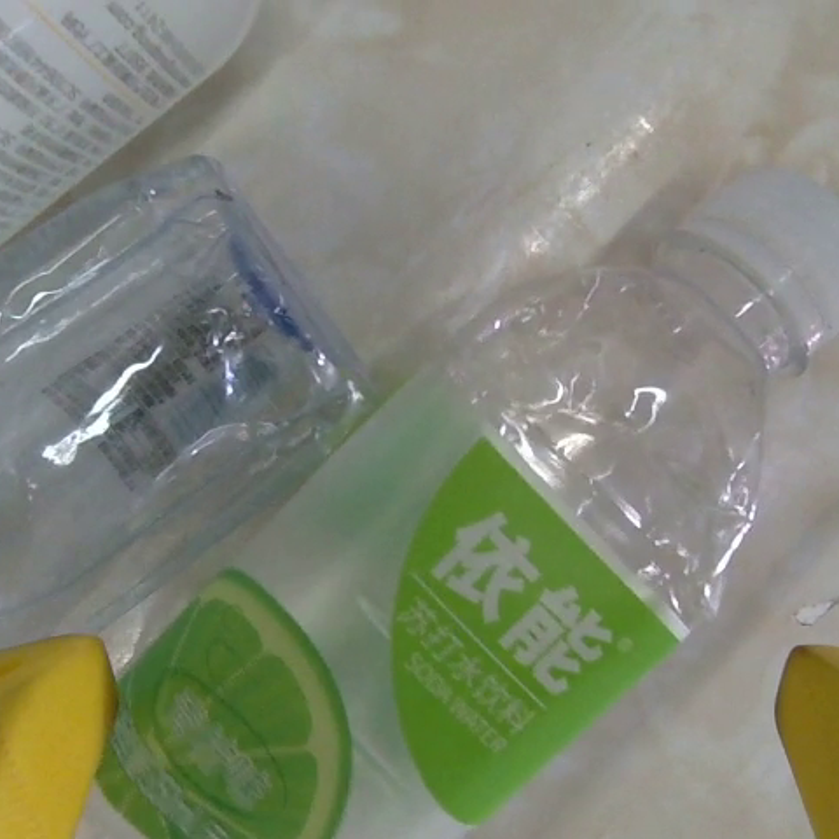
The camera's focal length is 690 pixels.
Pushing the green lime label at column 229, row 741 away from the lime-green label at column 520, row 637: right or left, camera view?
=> left
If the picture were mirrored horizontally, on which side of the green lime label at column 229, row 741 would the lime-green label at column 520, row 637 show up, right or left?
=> left
